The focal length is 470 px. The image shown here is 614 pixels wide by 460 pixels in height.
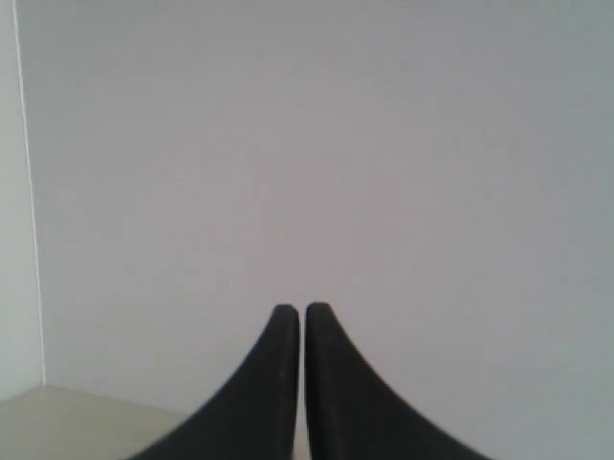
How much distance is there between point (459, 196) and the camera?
1.738ft

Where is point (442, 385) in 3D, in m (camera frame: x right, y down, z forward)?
(0.162, 0.208, 0.564)

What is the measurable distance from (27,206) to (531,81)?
2.218ft

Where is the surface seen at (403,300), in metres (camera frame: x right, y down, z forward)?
(0.116, 0.107, 0.564)

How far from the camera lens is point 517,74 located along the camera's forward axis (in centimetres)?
49.6

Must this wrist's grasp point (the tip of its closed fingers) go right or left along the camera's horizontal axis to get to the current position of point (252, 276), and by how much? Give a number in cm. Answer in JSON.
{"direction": "left", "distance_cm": 6.8}

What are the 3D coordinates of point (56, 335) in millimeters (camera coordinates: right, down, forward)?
(-375, 189, 717)

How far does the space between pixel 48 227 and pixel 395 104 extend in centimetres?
52.2

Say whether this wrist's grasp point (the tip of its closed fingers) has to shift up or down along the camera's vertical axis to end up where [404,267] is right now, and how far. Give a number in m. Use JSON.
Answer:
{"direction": "down", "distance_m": 0.036}

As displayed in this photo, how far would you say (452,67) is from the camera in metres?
0.51

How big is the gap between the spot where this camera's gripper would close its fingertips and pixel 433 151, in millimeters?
445

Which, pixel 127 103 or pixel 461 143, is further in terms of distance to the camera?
pixel 127 103

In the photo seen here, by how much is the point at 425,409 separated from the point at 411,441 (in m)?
0.57

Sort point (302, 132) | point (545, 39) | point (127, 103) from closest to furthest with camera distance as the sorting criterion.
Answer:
point (545, 39) < point (302, 132) < point (127, 103)

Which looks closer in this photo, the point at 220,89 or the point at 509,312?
the point at 509,312

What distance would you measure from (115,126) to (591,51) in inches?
22.25

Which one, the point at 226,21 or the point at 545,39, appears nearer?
the point at 545,39

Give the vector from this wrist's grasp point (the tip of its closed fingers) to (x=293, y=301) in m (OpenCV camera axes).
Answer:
(-0.016, 0.084, 0.483)

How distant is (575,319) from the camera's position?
515 mm

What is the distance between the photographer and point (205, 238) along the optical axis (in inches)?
24.61

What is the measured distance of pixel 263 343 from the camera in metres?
0.09

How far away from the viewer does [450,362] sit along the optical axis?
1.831ft

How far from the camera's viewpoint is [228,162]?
1.970ft

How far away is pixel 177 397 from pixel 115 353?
0.11 metres

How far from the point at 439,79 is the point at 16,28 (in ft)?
1.87

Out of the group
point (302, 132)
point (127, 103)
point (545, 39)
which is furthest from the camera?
point (127, 103)

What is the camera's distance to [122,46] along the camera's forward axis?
0.62 metres
